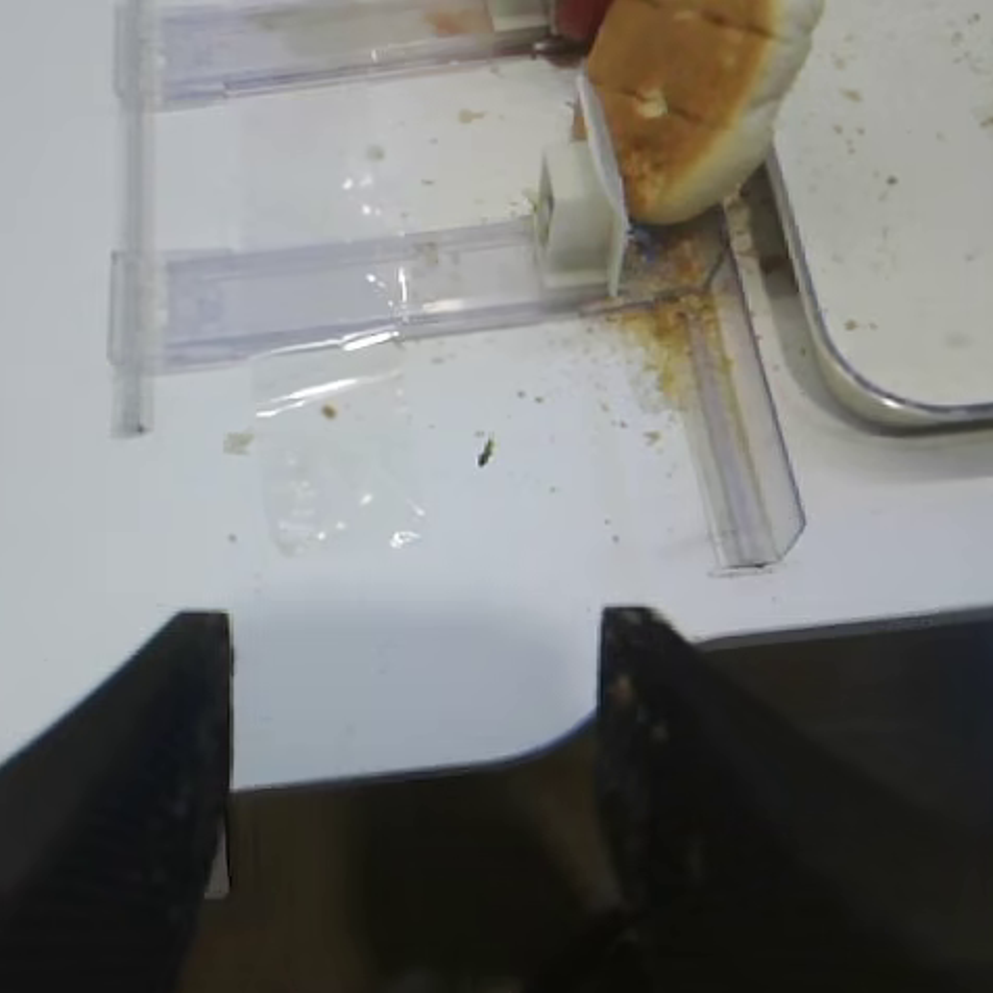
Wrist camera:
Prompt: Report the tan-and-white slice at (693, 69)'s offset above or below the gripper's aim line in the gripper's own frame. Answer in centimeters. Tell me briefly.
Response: Move the gripper 6.3 cm up.

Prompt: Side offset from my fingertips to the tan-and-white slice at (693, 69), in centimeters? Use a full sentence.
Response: The lateral shift required before the jaws line up with the tan-and-white slice at (693, 69) is 7.7 cm right.

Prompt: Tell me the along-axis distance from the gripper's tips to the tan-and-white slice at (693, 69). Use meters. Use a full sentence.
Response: The fingertips would draw even with the tan-and-white slice at (693, 69) after a forward move of 0.188 m.

